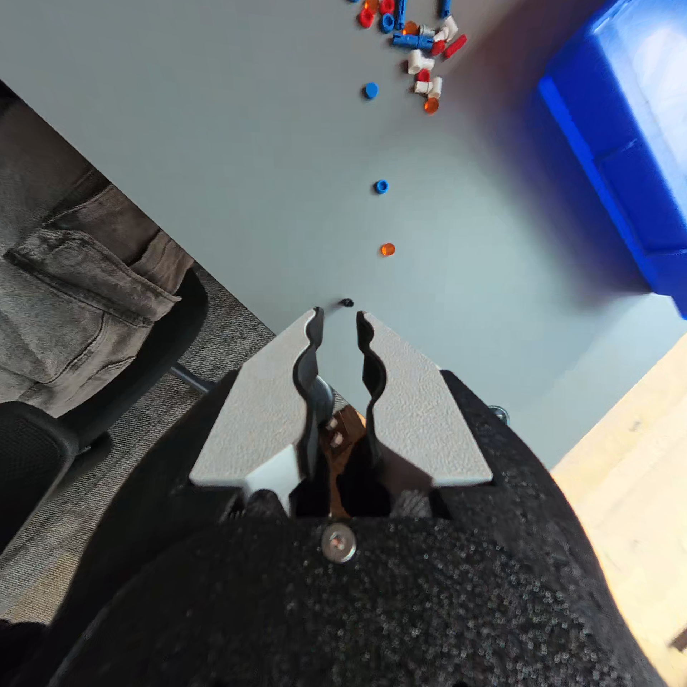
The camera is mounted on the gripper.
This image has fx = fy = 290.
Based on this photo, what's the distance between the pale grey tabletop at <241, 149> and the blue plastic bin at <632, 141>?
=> Approximately 219 mm.
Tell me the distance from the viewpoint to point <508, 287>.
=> Approximately 214 mm.
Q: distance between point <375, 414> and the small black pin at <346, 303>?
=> Around 124 mm.
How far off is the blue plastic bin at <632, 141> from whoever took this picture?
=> The depth is 159 mm.
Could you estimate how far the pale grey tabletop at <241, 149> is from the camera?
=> Around 169 mm.
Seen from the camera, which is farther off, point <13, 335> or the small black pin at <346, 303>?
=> My answer is point <13, 335>.
